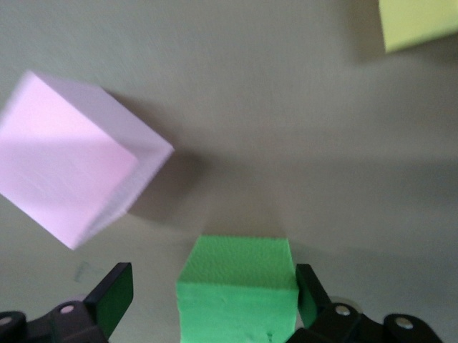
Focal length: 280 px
**If y increases upward from the bottom of the image, is the y of the purple block at (80, 157) minus the y of the green block at (237, 291) negative or positive?
1) negative 2) positive**
2

**For someone opposite the camera, to bring the purple block at (80, 157) closer to the green block at (237, 291), should I say move it to your right or left?
1) right 2) left**
2

**Suppose the robot picks up the green block at (237, 291), then the purple block at (80, 157). Which way does its hand move between the picks, left or right?
1) right 2) left**
2

